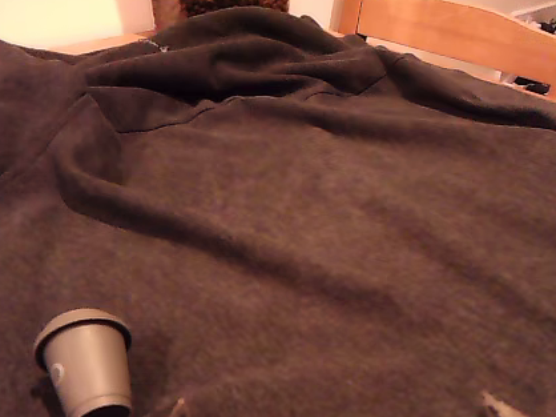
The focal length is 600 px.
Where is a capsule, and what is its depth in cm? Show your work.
Position in the image: (88, 371)
Edges: (47, 373), (128, 372)
Apparent span = √((128 − 47)² + (373 − 372)²) = 81 px
Physical span ≈ 2.9 cm
Distance = focal length × physical span ÷ apparent span = 600 × 2.9 ÷ 81 = 21.5 cm
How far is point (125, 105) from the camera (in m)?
0.44
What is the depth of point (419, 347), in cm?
27.1
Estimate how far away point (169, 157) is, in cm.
40.8
